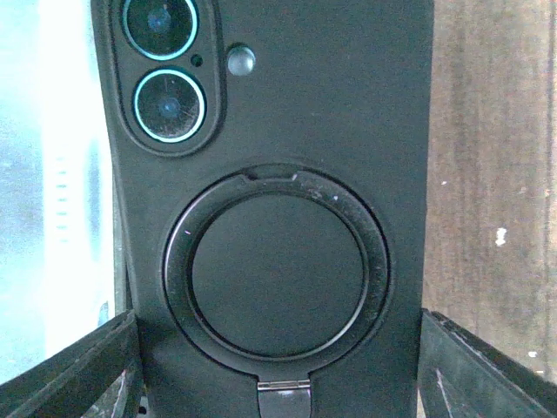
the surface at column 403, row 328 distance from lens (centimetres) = 9
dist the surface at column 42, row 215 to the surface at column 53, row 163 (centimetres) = 4
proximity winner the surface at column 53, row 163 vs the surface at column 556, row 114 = surface at column 556, row 114
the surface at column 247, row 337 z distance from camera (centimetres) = 9
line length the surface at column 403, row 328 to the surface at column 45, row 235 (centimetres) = 29
